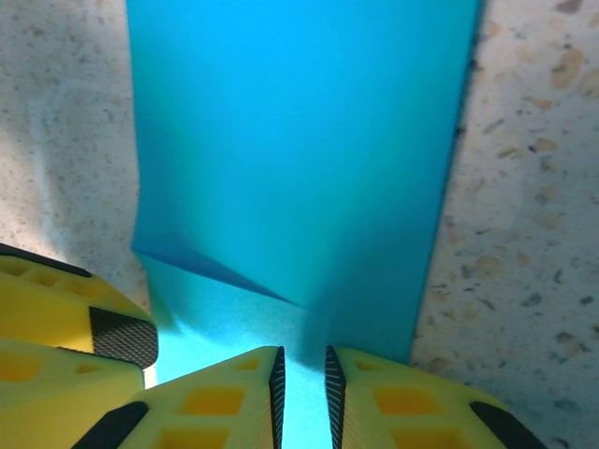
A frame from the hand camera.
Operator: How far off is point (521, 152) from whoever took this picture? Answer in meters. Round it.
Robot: 0.06
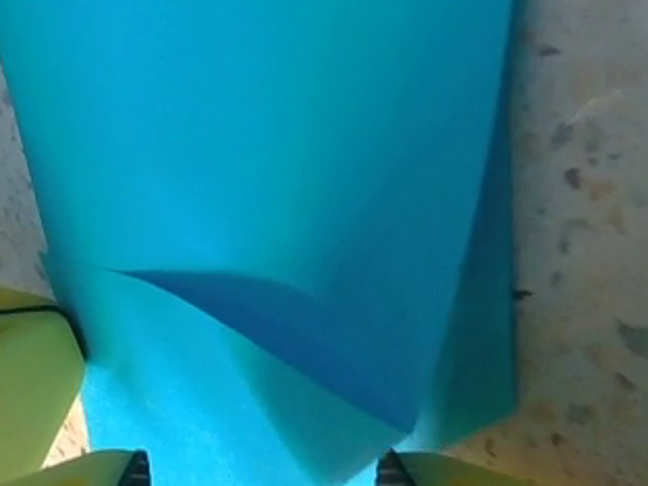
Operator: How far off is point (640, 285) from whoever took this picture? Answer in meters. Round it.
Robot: 0.07
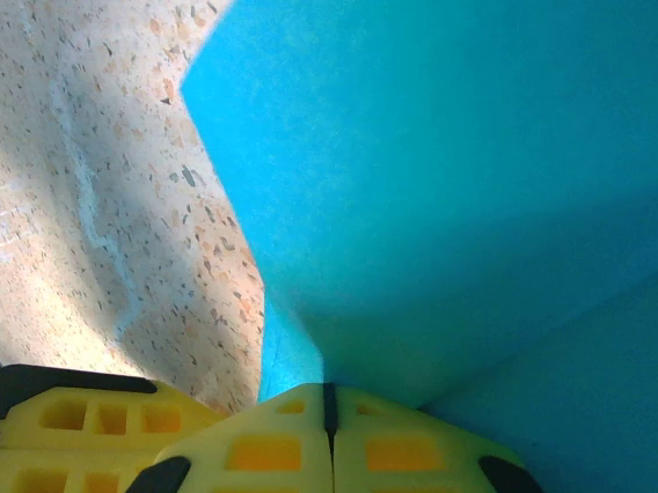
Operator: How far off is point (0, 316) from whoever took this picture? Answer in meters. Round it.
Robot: 0.32
